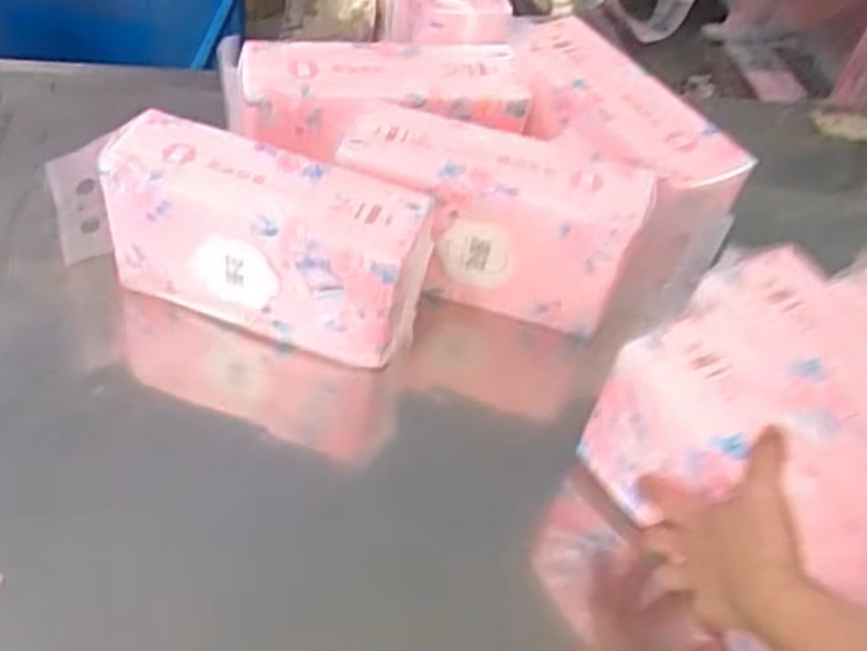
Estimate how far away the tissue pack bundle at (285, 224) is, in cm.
74.2
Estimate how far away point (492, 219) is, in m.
0.73
